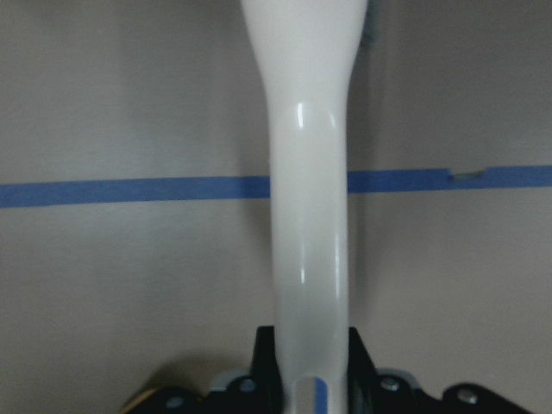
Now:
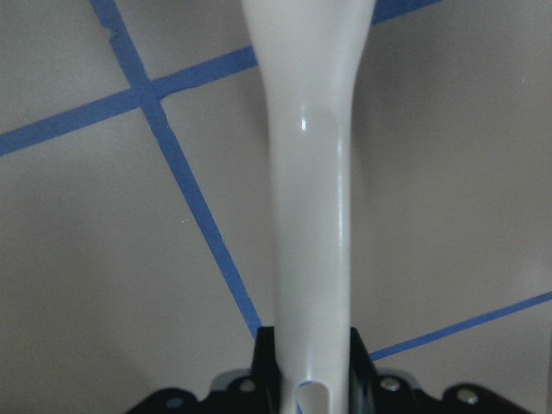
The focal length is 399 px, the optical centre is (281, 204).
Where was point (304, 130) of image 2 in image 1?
moved
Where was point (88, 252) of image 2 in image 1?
out of view
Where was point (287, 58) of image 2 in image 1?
moved
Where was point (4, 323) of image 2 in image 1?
out of view
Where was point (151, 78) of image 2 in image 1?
out of view
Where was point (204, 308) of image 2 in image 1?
out of view
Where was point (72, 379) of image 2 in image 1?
out of view
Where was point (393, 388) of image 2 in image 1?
on the gripper
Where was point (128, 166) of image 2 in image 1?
out of view
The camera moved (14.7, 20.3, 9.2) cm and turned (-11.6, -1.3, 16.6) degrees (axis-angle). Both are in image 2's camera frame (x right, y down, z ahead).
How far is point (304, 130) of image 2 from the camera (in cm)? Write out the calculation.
Match in image 1: it moved, so can't triangulate
Depth: about 10.7 cm
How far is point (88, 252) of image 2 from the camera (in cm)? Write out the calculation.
Match in image 1: out of view, so can't triangulate
Depth: about 23.2 cm
